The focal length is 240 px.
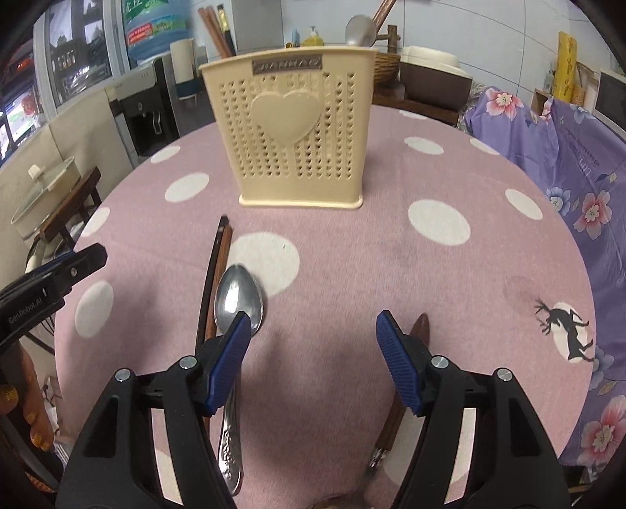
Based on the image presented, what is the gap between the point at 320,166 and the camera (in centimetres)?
20.7

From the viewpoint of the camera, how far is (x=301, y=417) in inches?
4.66

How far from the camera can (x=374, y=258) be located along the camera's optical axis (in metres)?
0.20

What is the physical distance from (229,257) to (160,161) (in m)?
0.34

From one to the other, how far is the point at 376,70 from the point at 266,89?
695 millimetres

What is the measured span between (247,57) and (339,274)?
18.5 cm

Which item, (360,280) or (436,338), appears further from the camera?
(360,280)

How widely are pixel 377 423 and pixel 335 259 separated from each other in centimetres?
12.9

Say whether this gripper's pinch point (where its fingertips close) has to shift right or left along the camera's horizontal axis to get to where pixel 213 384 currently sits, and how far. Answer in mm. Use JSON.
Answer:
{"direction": "left", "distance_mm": 35}

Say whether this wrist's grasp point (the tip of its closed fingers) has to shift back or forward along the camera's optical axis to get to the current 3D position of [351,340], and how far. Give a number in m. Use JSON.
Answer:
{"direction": "forward", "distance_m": 0.022}

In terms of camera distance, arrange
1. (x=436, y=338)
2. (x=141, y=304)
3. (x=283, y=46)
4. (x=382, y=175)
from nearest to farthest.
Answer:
(x=436, y=338) < (x=141, y=304) < (x=382, y=175) < (x=283, y=46)

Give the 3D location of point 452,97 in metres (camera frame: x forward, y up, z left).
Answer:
(0.507, 0.453, -0.407)

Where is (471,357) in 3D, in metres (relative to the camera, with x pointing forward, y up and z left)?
(0.132, -0.074, -0.112)

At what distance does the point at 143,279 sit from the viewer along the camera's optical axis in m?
0.19

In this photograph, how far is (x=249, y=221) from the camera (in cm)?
23.4

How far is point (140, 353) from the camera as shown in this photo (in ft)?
0.47

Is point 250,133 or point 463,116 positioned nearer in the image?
point 250,133

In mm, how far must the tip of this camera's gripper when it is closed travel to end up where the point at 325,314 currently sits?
37

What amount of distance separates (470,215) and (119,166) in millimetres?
1230

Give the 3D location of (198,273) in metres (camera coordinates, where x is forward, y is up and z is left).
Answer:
(0.194, -0.018, 0.101)

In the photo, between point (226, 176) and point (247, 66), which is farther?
point (226, 176)

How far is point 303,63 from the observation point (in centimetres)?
13.4

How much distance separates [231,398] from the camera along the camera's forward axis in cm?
12.6

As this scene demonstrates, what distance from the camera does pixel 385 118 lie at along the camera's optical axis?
43.8cm

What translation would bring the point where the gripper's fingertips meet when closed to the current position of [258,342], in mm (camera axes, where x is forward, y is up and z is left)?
(23, -25, 39)

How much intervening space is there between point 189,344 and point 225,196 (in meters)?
0.18

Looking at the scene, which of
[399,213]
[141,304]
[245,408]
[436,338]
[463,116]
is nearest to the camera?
[245,408]
